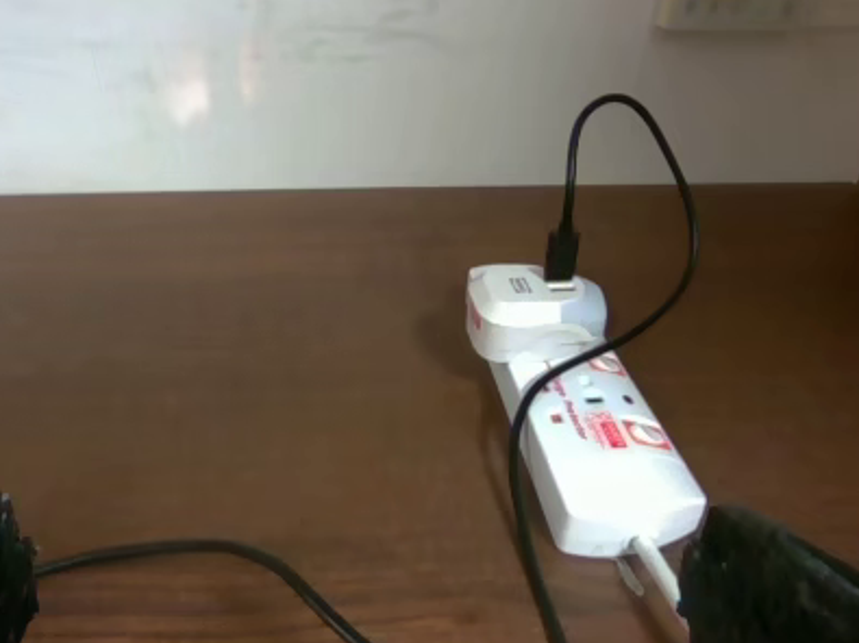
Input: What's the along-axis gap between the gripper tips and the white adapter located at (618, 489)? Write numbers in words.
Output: Sixteen centimetres
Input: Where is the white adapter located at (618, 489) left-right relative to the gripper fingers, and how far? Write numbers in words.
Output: Right eleven centimetres
